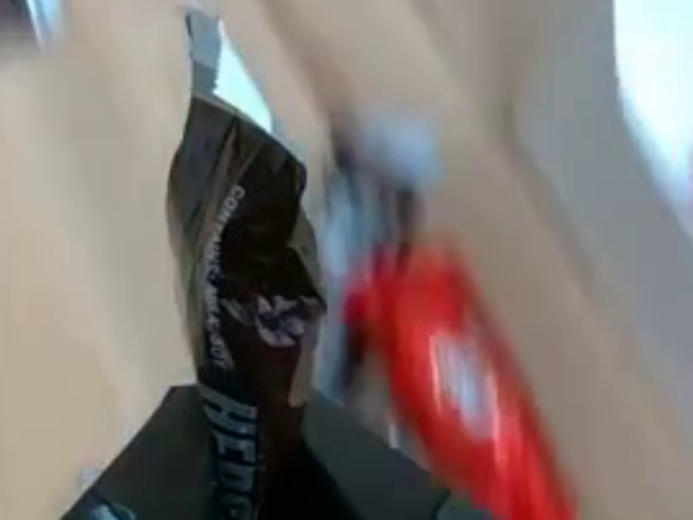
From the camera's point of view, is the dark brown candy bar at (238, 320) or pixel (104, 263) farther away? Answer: Pixel (104, 263) is the farther one.
